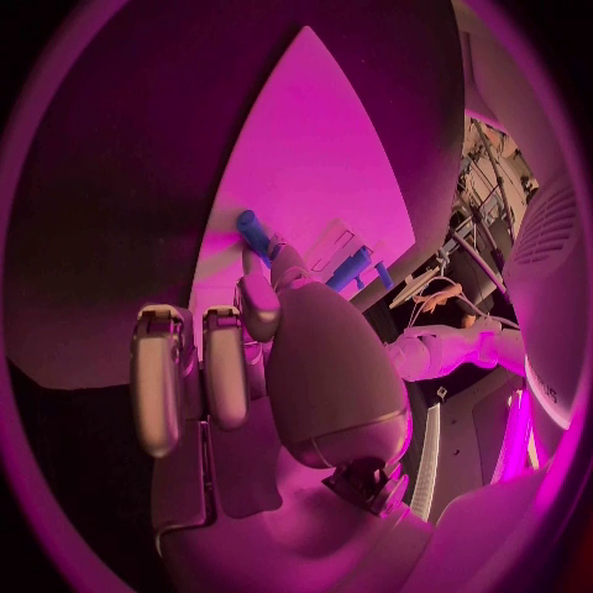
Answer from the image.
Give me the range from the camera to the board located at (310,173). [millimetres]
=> Approx. 106mm
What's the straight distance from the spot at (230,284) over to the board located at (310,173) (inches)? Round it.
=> Approx. 4in
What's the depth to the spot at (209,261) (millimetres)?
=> Approx. 128mm
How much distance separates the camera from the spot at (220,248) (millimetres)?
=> Approx. 123mm
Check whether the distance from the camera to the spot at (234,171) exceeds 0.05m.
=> Yes
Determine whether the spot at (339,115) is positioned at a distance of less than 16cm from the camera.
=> Yes
